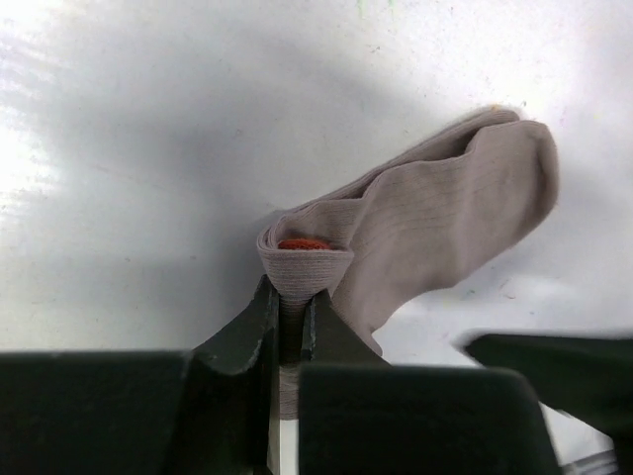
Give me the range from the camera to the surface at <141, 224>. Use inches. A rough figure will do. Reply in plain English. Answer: From the viewpoint of this photo, the surface at <141, 224> is 5 in away.
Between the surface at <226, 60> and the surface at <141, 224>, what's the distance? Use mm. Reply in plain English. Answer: A straight line from the surface at <226, 60> to the surface at <141, 224> would be 61 mm long.
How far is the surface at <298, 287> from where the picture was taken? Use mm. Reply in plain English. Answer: The camera sees the surface at <298, 287> at a depth of 126 mm.
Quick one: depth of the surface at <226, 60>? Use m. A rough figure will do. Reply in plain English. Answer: The camera is separated from the surface at <226, 60> by 0.12 m.
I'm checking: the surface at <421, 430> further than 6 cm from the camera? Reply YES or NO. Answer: NO
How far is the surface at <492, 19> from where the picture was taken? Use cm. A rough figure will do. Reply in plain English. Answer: The surface at <492, 19> appears at a camera distance of 17 cm.
